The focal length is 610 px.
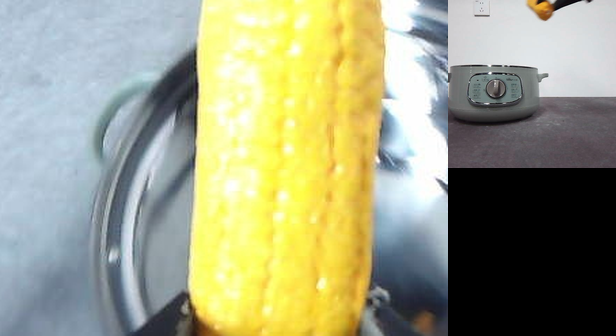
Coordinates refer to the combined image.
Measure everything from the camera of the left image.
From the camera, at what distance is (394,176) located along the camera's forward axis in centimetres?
36.6

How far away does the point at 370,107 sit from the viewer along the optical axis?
11.0 centimetres

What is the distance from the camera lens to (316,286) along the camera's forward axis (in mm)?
109

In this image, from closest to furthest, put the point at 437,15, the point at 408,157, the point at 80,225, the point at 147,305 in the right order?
1. the point at 437,15
2. the point at 147,305
3. the point at 408,157
4. the point at 80,225

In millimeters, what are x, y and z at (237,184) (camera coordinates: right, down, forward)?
(3, 3, 110)

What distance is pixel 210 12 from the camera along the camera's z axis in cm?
11.5

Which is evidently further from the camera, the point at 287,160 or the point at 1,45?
the point at 1,45

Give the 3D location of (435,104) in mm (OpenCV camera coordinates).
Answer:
(107, -32, 304)

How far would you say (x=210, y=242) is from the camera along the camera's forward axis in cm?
11.4

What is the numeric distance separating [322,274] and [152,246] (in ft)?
0.735

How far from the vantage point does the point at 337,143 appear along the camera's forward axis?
0.353ft

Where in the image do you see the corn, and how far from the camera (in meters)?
[285, 137], 0.107 meters

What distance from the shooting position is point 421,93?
1.000 ft

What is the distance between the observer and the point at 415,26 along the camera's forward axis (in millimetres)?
281

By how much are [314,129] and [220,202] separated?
22 millimetres

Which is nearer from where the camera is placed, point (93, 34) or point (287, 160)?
point (287, 160)

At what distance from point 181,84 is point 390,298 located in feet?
0.553
